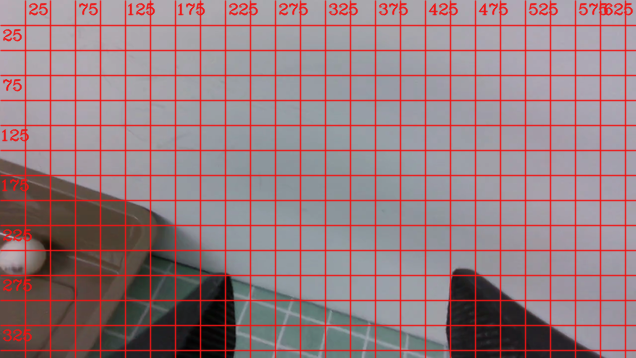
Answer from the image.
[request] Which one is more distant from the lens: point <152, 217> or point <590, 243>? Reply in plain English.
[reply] Given point <152, 217> and point <590, 243>, the farther one from the lens is point <152, 217>.
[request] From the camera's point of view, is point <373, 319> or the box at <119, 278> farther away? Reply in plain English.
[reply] Comparing how far the box at <119, 278> and point <373, 319> are from the camera, the farther is point <373, 319>.
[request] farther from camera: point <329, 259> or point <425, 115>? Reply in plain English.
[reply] Of the two, point <329, 259> and point <425, 115>, the farther is point <329, 259>.
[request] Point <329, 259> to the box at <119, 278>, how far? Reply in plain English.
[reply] The vector from point <329, 259> to the box at <119, 278> has a length of 186 millimetres.
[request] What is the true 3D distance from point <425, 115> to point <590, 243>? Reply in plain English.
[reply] A string stretched from point <425, 115> to point <590, 243> would measure 170 millimetres.
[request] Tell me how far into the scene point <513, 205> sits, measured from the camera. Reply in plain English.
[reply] The estimated depth of point <513, 205> from the camera is 328 millimetres.
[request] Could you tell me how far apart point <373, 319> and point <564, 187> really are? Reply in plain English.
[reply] From point <373, 319> to point <564, 187> it is 271 millimetres.
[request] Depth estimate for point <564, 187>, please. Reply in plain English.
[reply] Relative to the camera, point <564, 187> sits at a depth of 305 millimetres.
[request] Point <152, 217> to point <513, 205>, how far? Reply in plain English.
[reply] The estimated distance from point <513, 205> to point <152, 217> is 320 millimetres.
